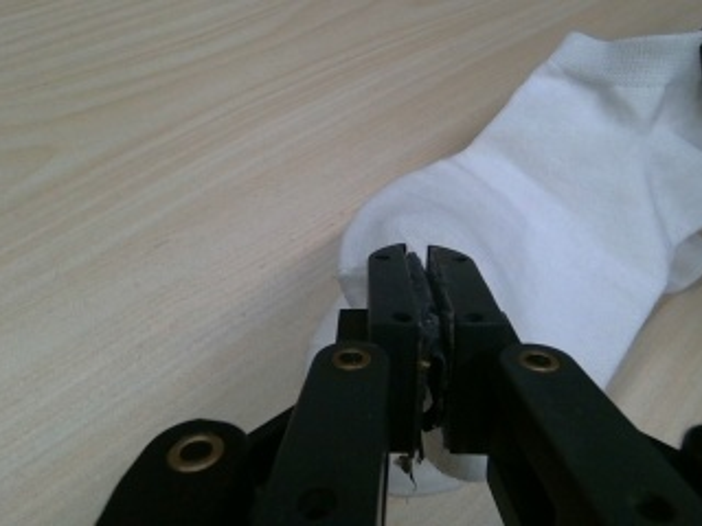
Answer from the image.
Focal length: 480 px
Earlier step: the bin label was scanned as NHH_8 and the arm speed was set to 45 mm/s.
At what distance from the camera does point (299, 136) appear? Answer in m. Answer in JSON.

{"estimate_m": 0.206}

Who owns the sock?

Can't tell from the photo.

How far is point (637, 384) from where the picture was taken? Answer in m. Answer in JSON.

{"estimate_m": 0.169}

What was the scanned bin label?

The scanned bin label was NHH_8.

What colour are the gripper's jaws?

The gripper's jaws are black.

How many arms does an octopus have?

An octopus has eight arms.

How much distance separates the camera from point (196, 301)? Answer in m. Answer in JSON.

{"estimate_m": 0.163}

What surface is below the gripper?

A pale wood-grain surface.

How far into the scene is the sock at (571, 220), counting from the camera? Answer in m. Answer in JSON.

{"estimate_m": 0.159}

